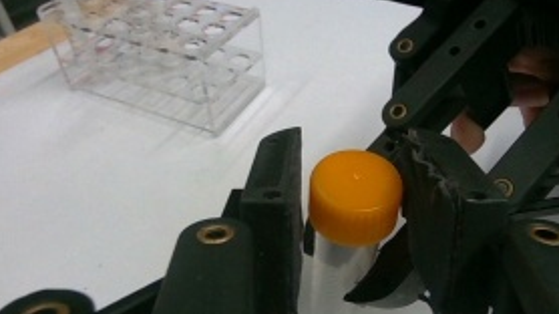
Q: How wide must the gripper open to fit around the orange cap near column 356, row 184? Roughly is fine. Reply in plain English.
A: The breadth of the orange cap near column 356, row 184 is about 18 mm.
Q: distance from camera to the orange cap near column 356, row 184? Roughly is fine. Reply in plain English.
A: The range from the camera to the orange cap near column 356, row 184 is 91 mm.
